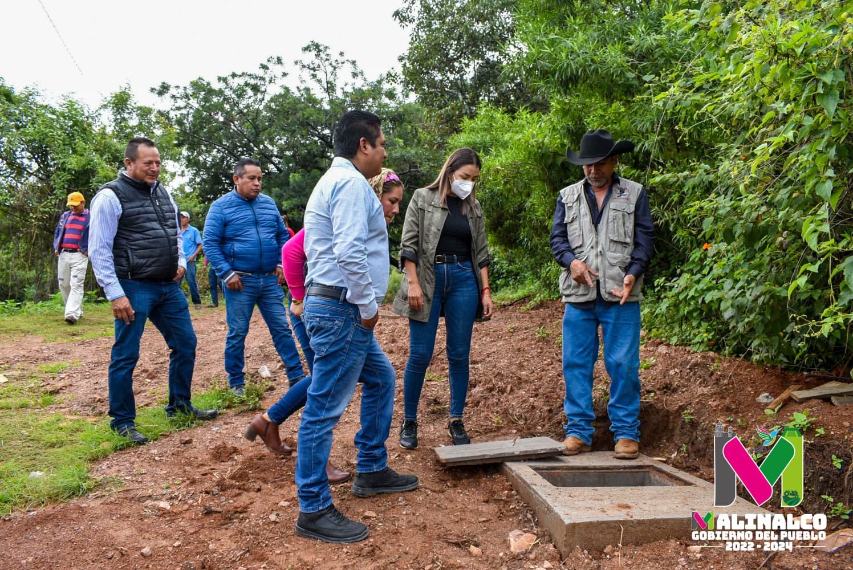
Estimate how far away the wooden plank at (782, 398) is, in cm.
356.1
